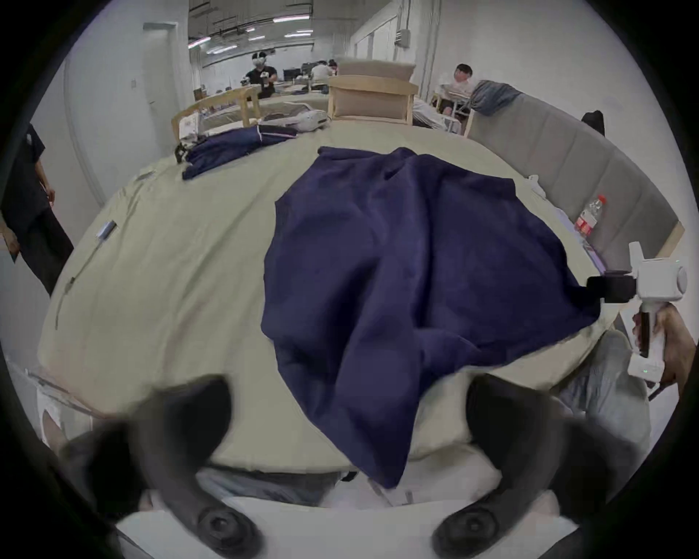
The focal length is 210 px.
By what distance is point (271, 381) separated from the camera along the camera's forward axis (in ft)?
0.56

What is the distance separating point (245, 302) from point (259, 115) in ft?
4.70

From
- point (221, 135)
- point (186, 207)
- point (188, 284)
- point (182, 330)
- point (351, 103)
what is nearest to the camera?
point (182, 330)

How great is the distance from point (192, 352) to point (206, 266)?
0.420 ft

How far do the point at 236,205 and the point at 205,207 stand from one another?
79 mm

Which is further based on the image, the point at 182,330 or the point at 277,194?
the point at 277,194

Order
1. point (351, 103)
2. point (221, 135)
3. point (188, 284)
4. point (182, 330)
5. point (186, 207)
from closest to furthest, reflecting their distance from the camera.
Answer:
point (182, 330)
point (188, 284)
point (186, 207)
point (221, 135)
point (351, 103)

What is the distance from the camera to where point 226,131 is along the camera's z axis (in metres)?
0.48

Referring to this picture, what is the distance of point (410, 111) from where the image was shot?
965 millimetres

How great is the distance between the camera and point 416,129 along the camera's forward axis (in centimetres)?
79.0

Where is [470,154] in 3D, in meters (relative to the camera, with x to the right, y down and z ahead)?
(0.477, -0.498, 0.632)

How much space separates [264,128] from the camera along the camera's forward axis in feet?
1.76

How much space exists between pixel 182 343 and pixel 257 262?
0.14 m

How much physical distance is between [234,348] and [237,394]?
0.163 ft

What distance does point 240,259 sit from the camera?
26.3cm

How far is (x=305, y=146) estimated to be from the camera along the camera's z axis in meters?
0.53

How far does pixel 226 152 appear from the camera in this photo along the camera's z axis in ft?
1.54

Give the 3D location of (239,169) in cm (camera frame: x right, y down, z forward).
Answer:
(-28.8, -28.9, 44.0)

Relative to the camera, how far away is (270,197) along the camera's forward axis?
13.86 inches

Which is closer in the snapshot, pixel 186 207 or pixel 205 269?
pixel 205 269

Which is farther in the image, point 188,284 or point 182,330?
point 188,284

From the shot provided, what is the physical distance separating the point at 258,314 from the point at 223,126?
162.8 cm

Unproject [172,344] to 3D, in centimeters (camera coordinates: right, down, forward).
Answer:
(-21.5, 7.7, 18.2)
